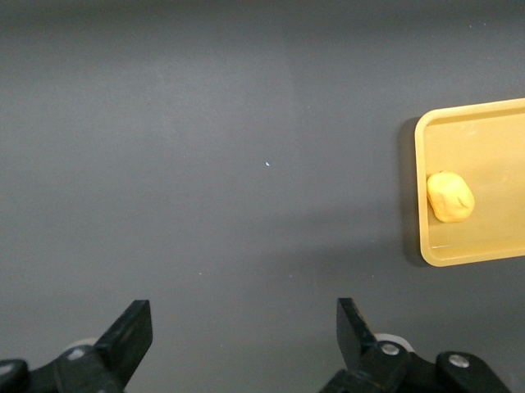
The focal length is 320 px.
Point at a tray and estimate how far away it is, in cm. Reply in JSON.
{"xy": [472, 141], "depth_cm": 52.6}
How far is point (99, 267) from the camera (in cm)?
54.8
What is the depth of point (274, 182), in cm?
53.3
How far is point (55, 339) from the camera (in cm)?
56.6
